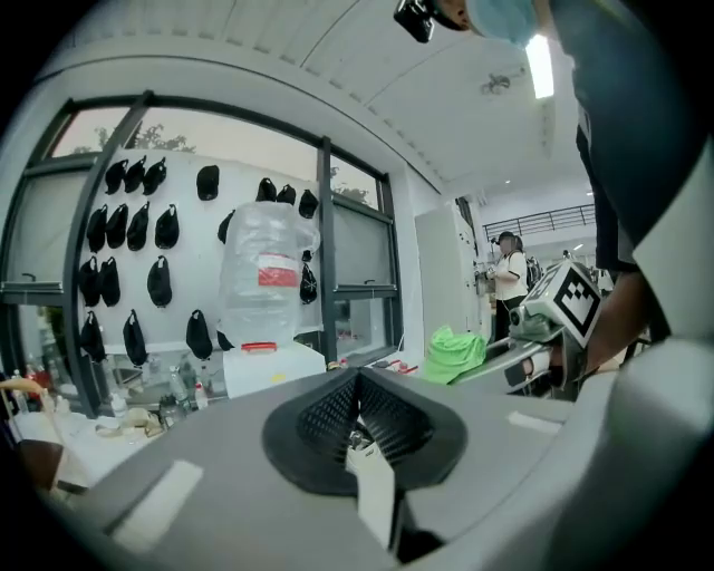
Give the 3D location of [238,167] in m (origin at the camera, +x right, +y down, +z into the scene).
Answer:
(-0.833, -0.836, 0.901)

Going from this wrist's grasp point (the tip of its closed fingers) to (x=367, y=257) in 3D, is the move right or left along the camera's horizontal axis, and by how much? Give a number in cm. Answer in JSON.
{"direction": "right", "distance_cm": 10.8}

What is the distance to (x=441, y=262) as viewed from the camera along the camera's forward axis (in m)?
1.47

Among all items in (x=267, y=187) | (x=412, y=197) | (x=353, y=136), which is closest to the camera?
(x=267, y=187)

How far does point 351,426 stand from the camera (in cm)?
9.2

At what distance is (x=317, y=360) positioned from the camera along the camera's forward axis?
1.633 ft

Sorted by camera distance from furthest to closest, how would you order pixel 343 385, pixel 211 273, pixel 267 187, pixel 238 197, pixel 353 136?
1. pixel 353 136
2. pixel 267 187
3. pixel 238 197
4. pixel 211 273
5. pixel 343 385

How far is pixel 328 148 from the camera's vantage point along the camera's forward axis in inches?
52.89

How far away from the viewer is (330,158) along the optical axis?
1455 mm

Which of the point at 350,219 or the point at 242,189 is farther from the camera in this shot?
the point at 350,219

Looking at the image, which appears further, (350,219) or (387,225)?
(387,225)

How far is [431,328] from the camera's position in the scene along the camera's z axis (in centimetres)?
153.3

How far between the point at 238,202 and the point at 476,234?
311.10 inches

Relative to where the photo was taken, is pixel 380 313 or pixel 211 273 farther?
pixel 380 313

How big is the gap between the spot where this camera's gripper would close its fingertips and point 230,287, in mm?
473

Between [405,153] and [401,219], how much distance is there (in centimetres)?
90.9

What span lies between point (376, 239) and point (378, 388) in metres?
1.72

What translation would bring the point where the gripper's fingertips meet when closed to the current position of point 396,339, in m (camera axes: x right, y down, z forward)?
(0.457, 0.565, 1.709)

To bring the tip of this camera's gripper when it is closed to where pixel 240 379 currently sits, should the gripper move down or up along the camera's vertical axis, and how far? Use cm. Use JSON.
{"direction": "down", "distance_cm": 18.6}

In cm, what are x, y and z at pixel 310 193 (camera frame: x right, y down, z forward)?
(-36.2, -74.3, 123.4)

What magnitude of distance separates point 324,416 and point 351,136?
2.03 metres

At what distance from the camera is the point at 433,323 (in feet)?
4.98

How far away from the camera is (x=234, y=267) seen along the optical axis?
1.367ft

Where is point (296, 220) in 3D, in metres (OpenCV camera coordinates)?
(-0.204, -0.225, 0.540)

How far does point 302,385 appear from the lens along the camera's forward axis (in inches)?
3.28

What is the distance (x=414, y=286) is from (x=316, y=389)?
171.8cm

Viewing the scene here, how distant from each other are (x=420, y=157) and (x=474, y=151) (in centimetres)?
81.2
